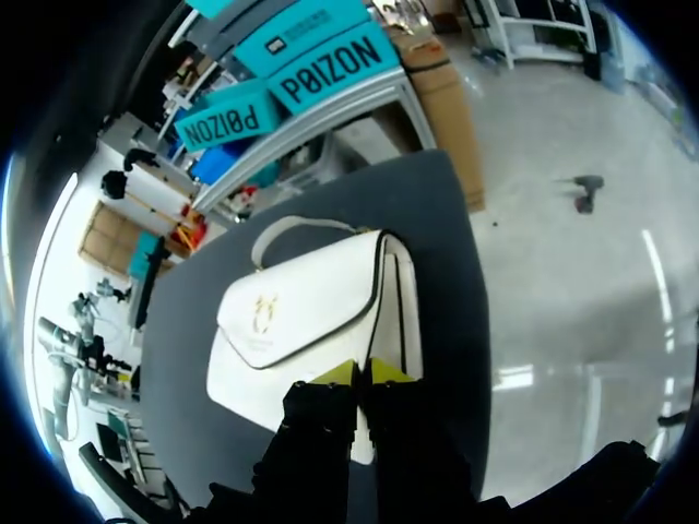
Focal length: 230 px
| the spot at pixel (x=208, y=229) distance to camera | 2810 millimetres |
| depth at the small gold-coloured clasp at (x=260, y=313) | 208 millimetres |
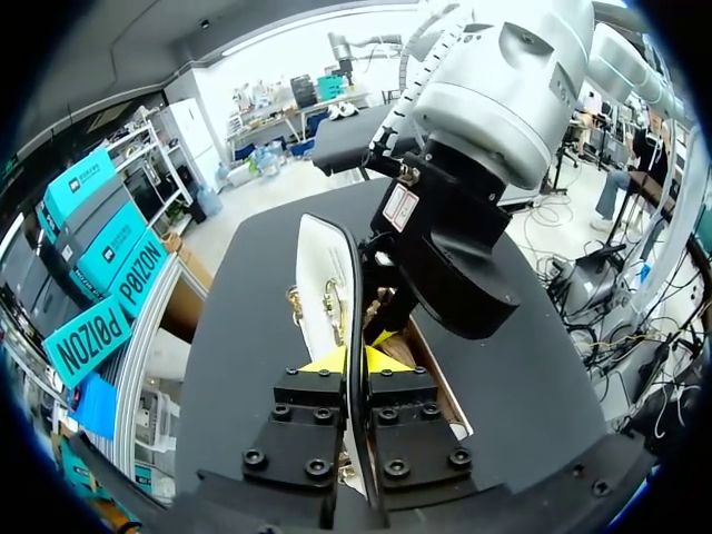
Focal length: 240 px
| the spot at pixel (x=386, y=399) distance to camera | 75 millimetres |
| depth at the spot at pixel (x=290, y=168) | 3548 millimetres |
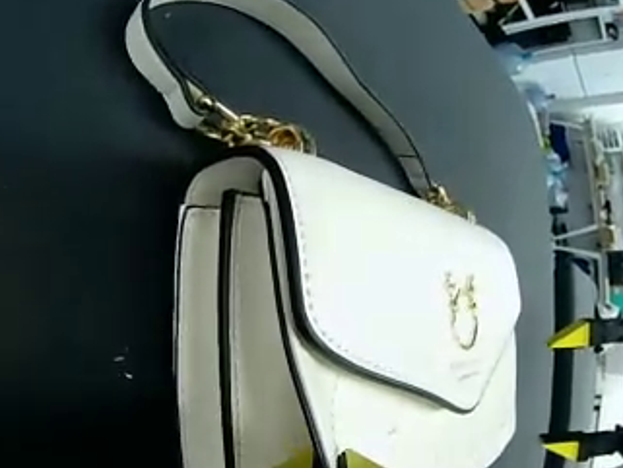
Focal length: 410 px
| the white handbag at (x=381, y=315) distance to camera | 109 millimetres |
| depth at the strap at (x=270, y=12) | 174 millimetres |
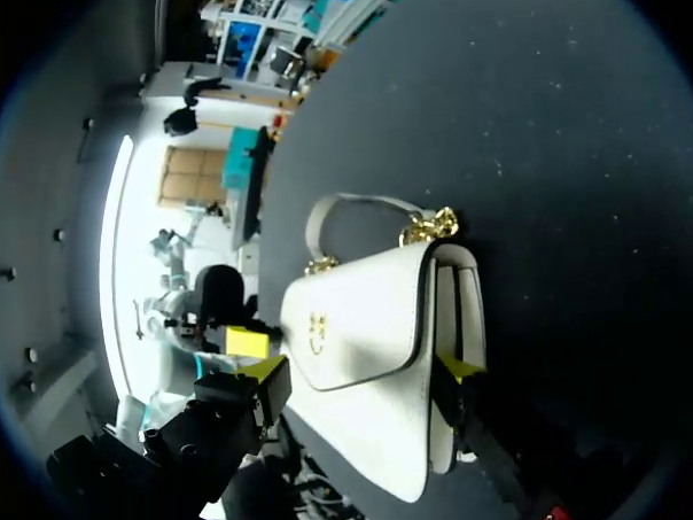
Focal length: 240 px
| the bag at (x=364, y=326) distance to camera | 115 millimetres |
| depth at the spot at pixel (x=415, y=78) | 164 millimetres |
